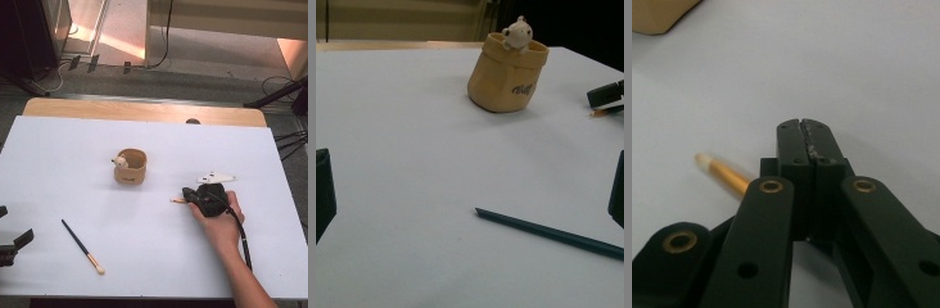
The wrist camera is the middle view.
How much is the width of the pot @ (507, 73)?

To fit around the pot @ (507, 73), the fingers should spread 8 centimetres.

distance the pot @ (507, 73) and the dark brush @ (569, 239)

As the crow flies, the pot @ (507, 73) to the dark brush @ (569, 239) is 19 centimetres.

